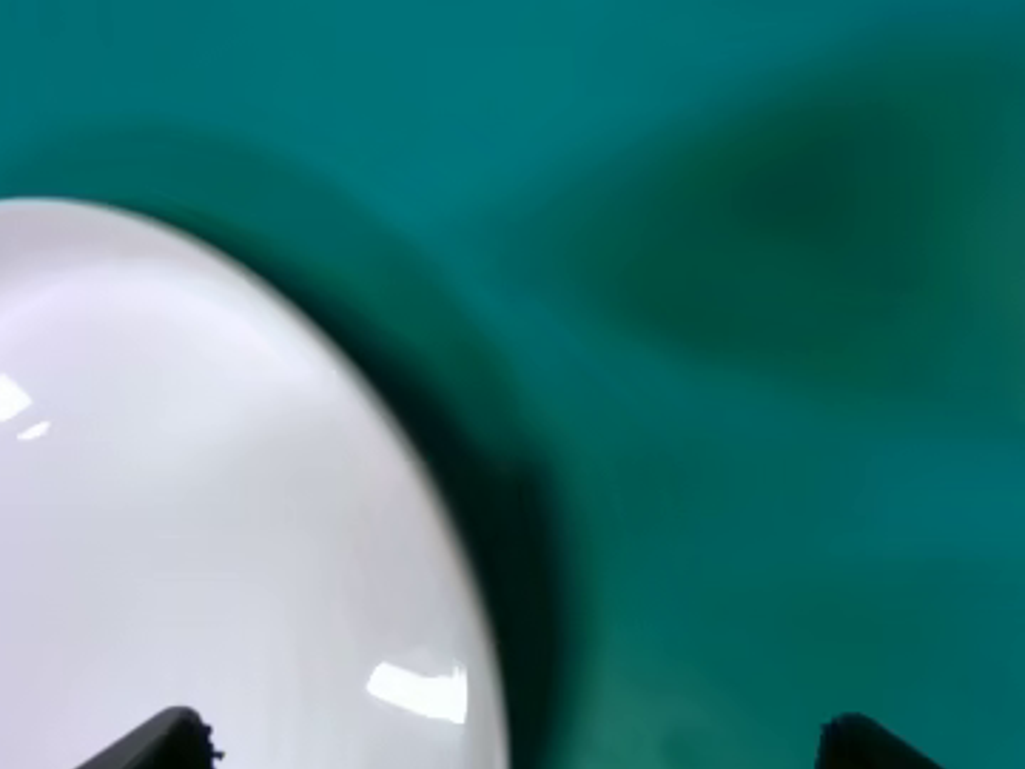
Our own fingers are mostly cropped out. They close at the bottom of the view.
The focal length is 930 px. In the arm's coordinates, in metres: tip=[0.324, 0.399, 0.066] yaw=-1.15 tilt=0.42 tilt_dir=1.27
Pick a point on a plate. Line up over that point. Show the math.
Plate: at (98, 522)
Spot straight below the gripper: (638, 568)
Error right in the image ≈ -0.113 m
Error up in the image ≈ -0.001 m
Image right, in the arm's axes = (cos(yaw), sin(yaw)) = (cos(-1.15), sin(-1.15)) = (0.408, -0.913)
Image up, in the arm's axes = (-sin(yaw), cos(yaw)) = (0.913, 0.408)
Move = error right × image right + error up × image up = -0.113 × (0.408, -0.913) + (-0.001) × (0.913, 0.408) = (-0.047, 0.103) m
New position = tip + move = (0.324, 0.399) + (-0.047, 0.103) = (0.277, 0.502) m
Length of the move = √((-0.047)² + 0.103²) = 0.113 m
Lined up before moving (within 0.02 m)? 0.113 ≥ 0.02, so no
